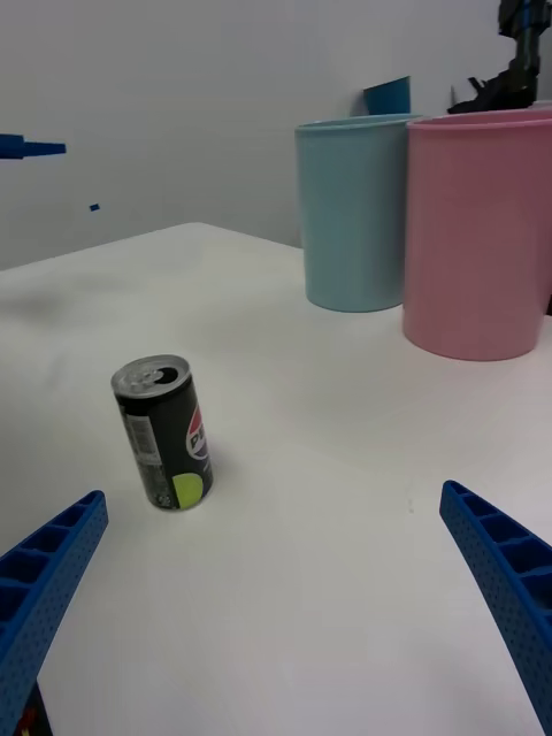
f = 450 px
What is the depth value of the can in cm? 29.4
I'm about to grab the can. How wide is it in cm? 5.1
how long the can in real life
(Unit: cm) 11.4
